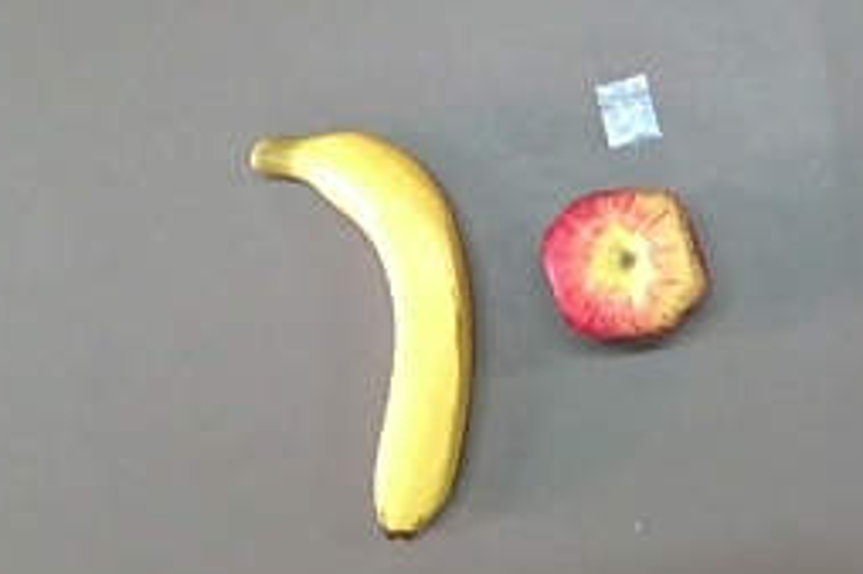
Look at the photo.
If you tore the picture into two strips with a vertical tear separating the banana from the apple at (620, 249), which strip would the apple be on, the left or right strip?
Right
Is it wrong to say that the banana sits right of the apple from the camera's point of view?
Yes
